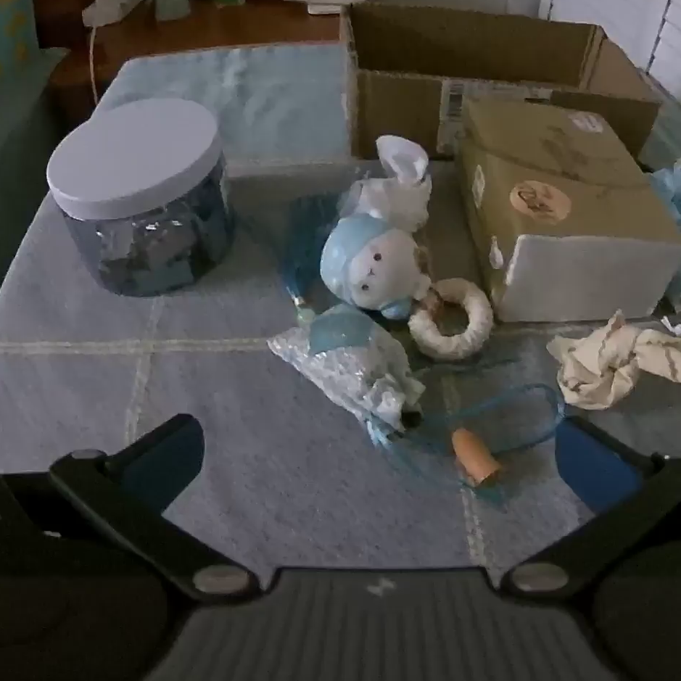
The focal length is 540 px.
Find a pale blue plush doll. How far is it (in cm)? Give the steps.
Pixel: (368, 267)
Edges: (326, 242), (426, 292)
Size in pixels = sqrt((426 - 326)**2 + (292 - 242)**2) = 112 px
Real size ~ 5.3 cm
Depth = focal length * real size / size in pixels = 540 * 5.3 / 112 = 25.6 cm
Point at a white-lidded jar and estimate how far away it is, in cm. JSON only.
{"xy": [138, 176], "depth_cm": 23.4}
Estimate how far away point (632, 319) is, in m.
0.27
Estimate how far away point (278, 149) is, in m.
0.37
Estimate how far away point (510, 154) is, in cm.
26.8
